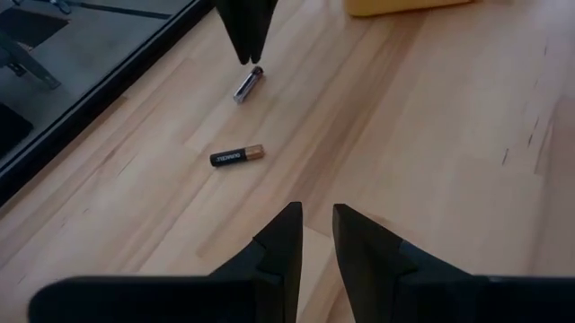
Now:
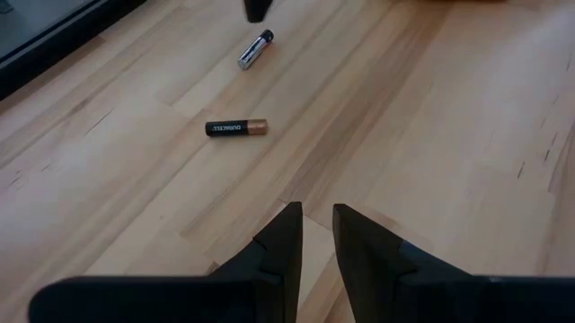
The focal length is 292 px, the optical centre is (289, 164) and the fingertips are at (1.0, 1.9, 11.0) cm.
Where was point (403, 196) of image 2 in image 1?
[393, 196]
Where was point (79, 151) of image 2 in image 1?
[111, 192]
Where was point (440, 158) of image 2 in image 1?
[425, 156]
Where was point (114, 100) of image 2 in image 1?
[137, 146]
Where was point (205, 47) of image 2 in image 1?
[207, 89]
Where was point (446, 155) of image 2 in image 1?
[431, 153]
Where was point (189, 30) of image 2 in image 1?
[193, 78]
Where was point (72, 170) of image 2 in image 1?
[107, 209]
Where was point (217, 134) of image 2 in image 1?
[221, 164]
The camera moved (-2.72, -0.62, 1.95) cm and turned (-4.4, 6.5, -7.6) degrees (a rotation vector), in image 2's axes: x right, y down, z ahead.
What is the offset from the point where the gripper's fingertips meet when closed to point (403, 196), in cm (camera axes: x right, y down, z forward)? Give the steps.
Match in image 1: (393, 196)
Lens distortion: small
With the camera's turn undone = (393, 196) rotated by (4.4, -6.5, 7.6) degrees = (353, 184)
Shift in x = 353 - 403 = -50 px
Pixels from centre = 353 - 289 = 64 px
Depth = (focal length * move right - pixels from centre * move ahead) / shift = (292 * (-2.72) - 64 * 1.95) / (-50) = (-794.24 - 124.8) / (-50) = -919.04 / (-50) = 18.4 cm
Right of the camera = (x - centre x) * depth / focal length = (403 - 289) * 18.4 / 292 = 7.2 cm
Down from the camera = (y - centre y) * depth / focal length = (196 - 164) * 18.4 / 292 = 2.0 cm
Offset = (right, down, depth) - fingertips = (7.2, 2.0, 18.4) - (1.0, 1.9, 11.0) = (6.2, 0.1, 7.4) cm
Would closing now pinch that exact spot? no
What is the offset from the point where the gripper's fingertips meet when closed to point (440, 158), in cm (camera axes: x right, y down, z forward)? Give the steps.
Match in image 1: (425, 156)
Lens distortion: small
With the camera's turn undone = (425, 156) rotated by (4.4, -6.5, 7.6) degrees = (388, 150)
Shift in x = 388 - 440 = -52 px
Pixels from centre = 388 - 289 = 99 px
Depth = (focal length * move right - pixels from centre * move ahead) / shift = (292 * (-2.72) - 99 * 1.95) / (-52) = (-794.24 - 193.05) / (-52) = -987.29 / (-52) = 19.0 cm
Right of the camera = (x - centre x) * depth / focal length = (440 - 289) * 19.0 / 292 = 9.8 cm
Down from the camera = (y - centre y) * depth / focal length = (158 - 164) * 19.0 / 292 = -0.4 cm
Offset = (right, down, depth) - fingertips = (9.8, -0.4, 19.0) - (1.0, 1.9, 11.0) = (8.8, -2.3, 8.0) cm
Would closing now pinch that exact spot? no
